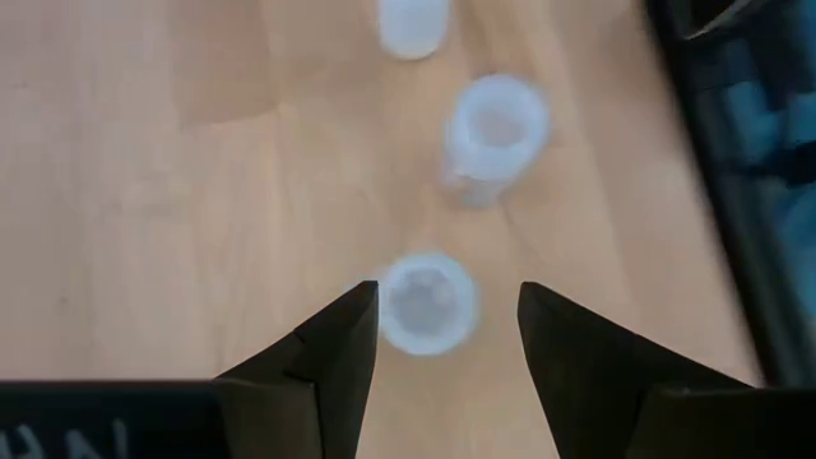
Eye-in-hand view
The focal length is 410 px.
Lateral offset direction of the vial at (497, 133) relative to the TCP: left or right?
Right.
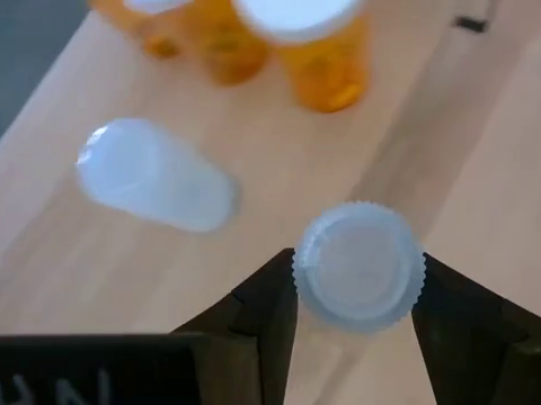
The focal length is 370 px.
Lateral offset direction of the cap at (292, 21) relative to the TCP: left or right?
Left.
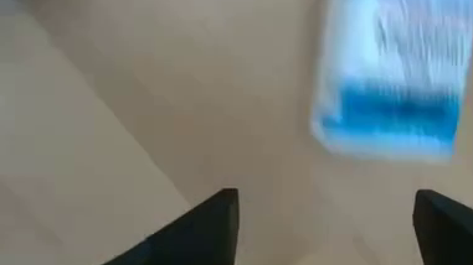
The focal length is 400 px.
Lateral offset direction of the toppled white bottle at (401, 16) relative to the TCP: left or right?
Right.
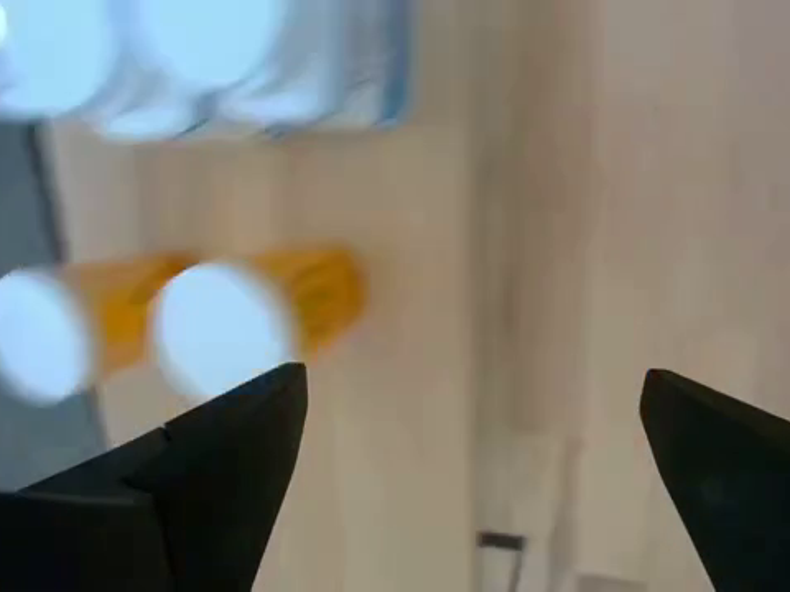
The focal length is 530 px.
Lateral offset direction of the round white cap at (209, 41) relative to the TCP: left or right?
Left.
